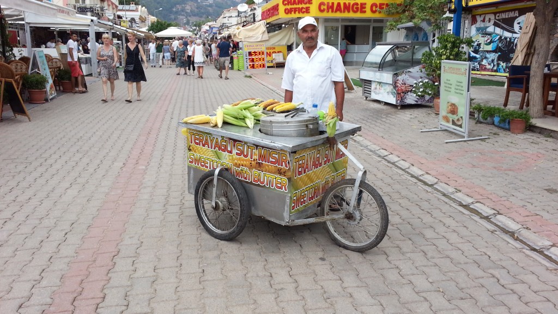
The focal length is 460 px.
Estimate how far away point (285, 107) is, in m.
4.465
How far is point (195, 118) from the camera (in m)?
4.395
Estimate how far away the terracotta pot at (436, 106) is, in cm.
1033.6
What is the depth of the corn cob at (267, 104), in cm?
480.9
